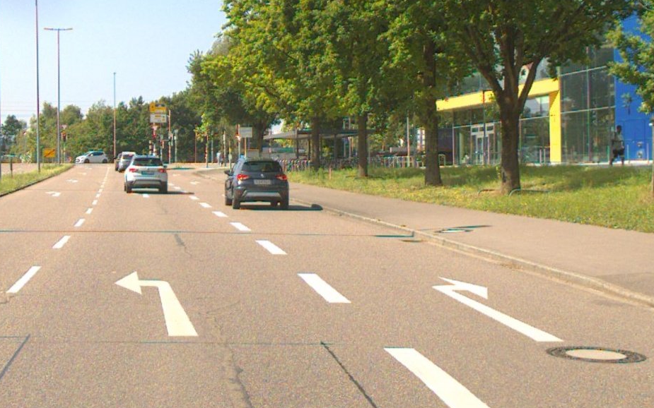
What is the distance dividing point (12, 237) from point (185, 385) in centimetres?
1372

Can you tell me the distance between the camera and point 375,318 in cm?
1099

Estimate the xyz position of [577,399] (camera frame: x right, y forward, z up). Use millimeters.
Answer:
(1581, 7494, -1176)

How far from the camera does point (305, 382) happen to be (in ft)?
25.4

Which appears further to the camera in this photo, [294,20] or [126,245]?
[294,20]

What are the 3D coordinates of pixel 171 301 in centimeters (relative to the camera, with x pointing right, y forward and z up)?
(-160, 1169, -96)

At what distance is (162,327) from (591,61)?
38.5 metres

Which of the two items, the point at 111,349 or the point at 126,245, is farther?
the point at 126,245

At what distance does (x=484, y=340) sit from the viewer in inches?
385

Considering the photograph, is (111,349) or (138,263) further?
(138,263)

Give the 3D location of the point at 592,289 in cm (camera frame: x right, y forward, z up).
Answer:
(314, 1401, -96)

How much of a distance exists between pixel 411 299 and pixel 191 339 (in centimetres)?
381

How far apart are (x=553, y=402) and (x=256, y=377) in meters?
1.96

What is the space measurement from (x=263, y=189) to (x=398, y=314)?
22.8m

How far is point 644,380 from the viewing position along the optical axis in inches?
323

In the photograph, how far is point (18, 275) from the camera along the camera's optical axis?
1384 cm

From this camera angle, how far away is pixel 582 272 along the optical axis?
15.0 metres

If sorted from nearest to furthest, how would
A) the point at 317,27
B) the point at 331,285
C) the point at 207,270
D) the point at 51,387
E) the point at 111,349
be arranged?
the point at 51,387 < the point at 111,349 < the point at 331,285 < the point at 207,270 < the point at 317,27

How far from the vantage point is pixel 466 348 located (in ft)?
30.7

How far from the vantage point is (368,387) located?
301 inches

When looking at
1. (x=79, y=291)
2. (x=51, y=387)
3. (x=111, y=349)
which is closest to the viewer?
(x=51, y=387)

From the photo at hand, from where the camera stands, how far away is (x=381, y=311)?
450 inches

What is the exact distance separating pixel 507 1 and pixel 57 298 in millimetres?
26990
